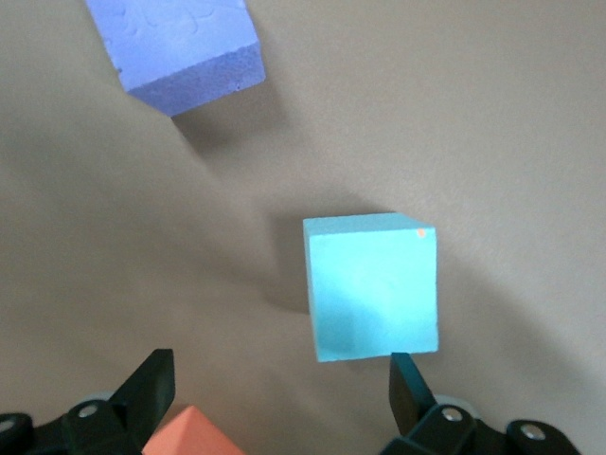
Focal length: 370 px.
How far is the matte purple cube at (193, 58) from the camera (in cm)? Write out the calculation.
True span ≈ 6.2 cm
Endpoints: (110, 58), (261, 58)
Apparent span = 261 - 110 = 151 px
Distance from the camera = focal length × true span / apparent span = 370 × 6.2 / 151 = 15.2 cm
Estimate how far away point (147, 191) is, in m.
0.21
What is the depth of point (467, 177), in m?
0.22
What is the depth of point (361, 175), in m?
0.22
